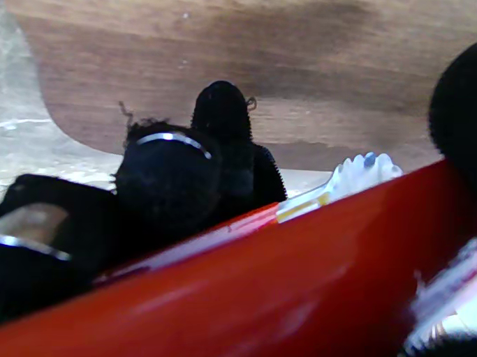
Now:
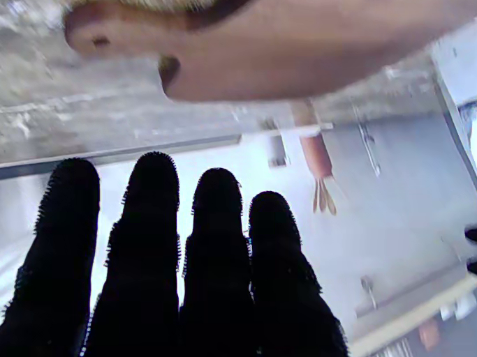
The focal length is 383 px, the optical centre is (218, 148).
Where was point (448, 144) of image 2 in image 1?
out of view
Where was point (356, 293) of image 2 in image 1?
out of view
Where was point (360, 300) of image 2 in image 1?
out of view
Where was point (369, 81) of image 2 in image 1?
out of view
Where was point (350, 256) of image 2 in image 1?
out of view
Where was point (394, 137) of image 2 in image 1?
out of view
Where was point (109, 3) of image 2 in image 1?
out of view
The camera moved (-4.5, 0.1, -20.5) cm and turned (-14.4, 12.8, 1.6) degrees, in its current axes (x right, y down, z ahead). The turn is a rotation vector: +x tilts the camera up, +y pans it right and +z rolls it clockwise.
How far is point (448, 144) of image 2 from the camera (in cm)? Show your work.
Match in image 1: out of view, so can't triangulate
Depth ≈ 112.0 cm
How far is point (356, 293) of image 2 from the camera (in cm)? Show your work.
Match in image 1: out of view, so can't triangulate
Depth ≈ 81.0 cm
